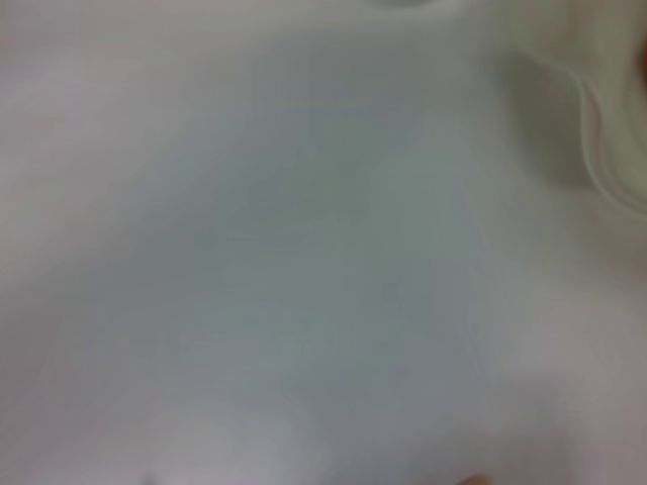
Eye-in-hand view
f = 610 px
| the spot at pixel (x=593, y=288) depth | 23.8 cm |
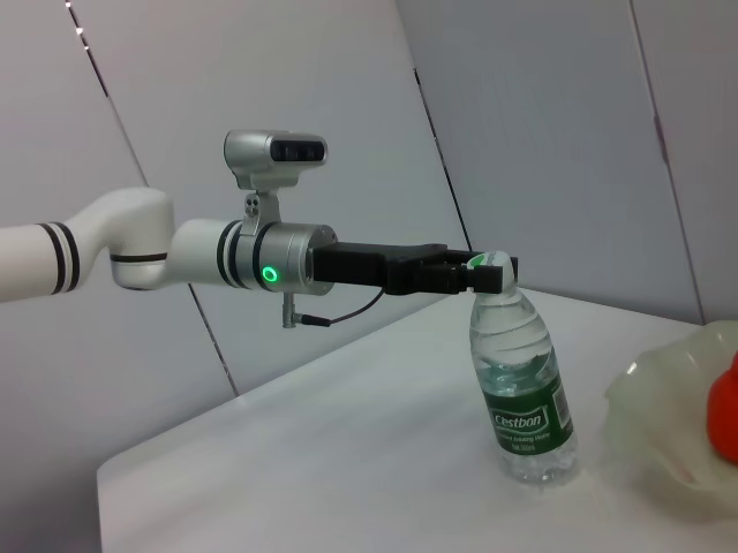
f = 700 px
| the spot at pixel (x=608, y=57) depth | 68.2 cm |
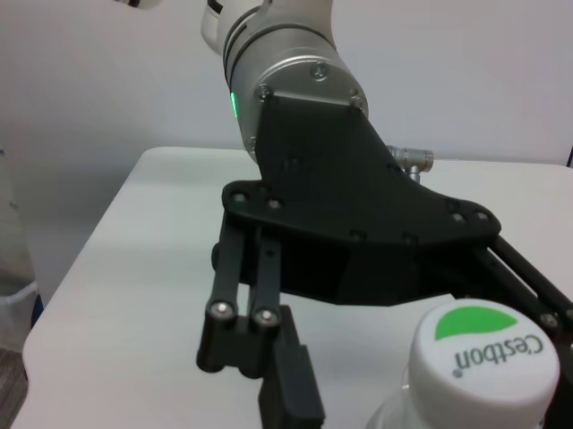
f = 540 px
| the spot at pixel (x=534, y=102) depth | 72.8 cm |
